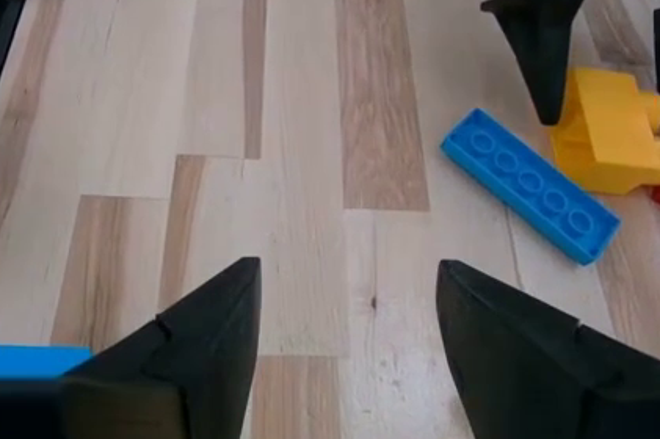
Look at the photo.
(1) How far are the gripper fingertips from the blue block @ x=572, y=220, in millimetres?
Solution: Roughly 204 mm.
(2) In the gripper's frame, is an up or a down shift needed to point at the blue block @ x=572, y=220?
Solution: The gripper should go down.
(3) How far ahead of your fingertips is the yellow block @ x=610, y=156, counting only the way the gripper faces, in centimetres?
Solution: Estimated 15.7 cm.
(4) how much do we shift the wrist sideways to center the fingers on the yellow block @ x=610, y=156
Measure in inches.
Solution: For the yellow block @ x=610, y=156: 5.9 in right.
